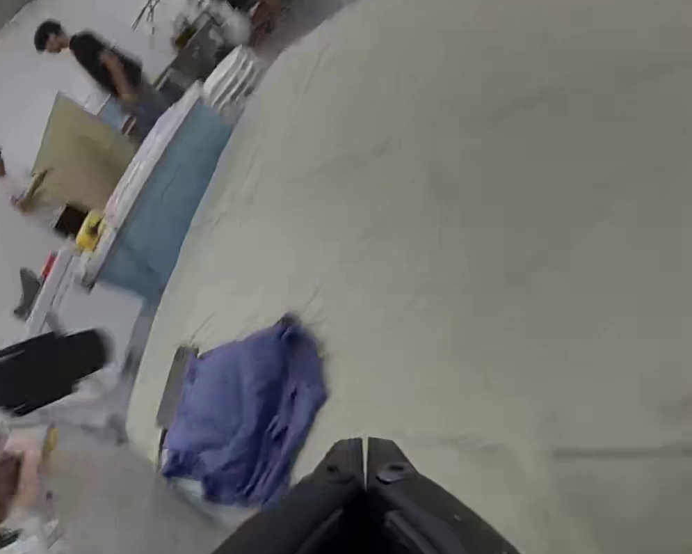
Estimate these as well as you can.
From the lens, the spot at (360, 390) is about 371 mm away.
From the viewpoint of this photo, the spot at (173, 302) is 796 mm away.
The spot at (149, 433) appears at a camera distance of 639 mm.
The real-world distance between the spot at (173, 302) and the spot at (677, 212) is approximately 848 mm.
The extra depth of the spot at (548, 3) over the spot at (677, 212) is 184 mm.
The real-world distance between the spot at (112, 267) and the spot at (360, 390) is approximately 774 mm.
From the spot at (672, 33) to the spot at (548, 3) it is 200 mm.
